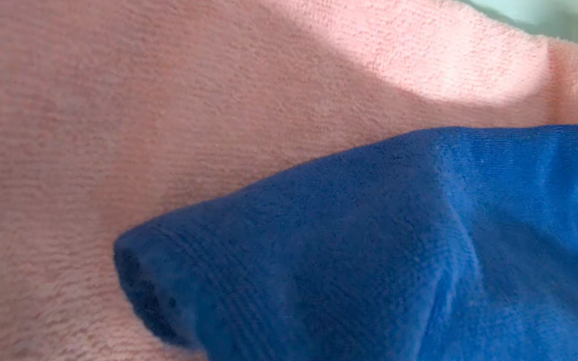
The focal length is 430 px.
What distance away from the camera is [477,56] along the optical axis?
0.194 metres

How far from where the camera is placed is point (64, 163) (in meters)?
0.129

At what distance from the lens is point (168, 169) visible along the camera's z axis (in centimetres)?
14.2

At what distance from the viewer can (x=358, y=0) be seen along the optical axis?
0.537 feet

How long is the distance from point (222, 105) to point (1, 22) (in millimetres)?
59

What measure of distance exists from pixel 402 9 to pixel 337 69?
0.040m

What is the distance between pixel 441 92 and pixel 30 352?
0.167m

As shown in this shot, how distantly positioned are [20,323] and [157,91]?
0.066 m

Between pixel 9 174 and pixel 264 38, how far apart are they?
8.1 cm

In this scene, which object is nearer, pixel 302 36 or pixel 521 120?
pixel 302 36

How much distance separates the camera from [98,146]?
0.133 meters

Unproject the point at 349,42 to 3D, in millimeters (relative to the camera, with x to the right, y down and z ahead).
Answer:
(24, -51, 166)

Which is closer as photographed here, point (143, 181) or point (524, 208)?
point (143, 181)

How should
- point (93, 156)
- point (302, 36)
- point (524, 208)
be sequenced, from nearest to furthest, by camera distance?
1. point (93, 156)
2. point (302, 36)
3. point (524, 208)

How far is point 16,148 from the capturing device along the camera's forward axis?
0.401ft

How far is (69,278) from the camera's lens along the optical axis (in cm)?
13.3

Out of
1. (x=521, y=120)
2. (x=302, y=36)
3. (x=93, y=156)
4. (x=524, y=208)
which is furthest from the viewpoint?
(x=521, y=120)

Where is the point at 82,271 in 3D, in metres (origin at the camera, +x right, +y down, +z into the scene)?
(-0.056, 0.023, 0.135)

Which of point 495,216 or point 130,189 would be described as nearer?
point 130,189

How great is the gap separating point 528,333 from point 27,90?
168 mm

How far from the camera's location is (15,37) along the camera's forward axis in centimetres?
11.9

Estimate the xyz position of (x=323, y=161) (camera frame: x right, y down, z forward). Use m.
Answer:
(0.013, -0.007, 0.150)

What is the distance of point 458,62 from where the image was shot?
0.623ft
